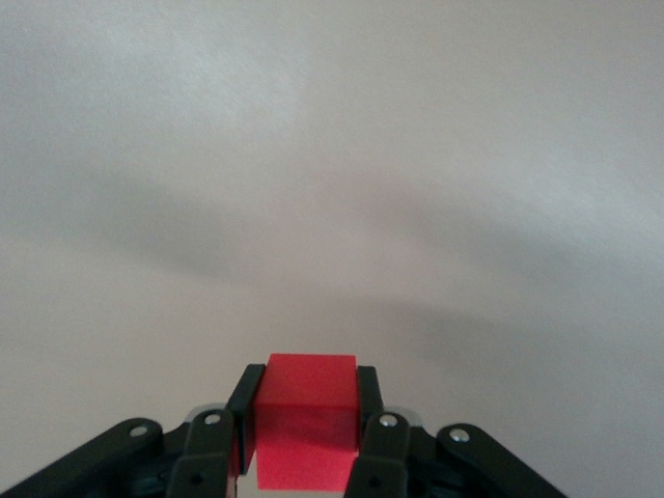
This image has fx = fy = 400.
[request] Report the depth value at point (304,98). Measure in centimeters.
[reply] 28.2 cm
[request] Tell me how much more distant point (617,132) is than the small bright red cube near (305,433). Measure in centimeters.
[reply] 14.3 cm
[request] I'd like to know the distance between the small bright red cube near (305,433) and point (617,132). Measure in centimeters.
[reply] 28.9 cm
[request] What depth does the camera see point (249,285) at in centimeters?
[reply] 31.9 cm
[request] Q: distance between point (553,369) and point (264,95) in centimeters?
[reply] 30.9 cm
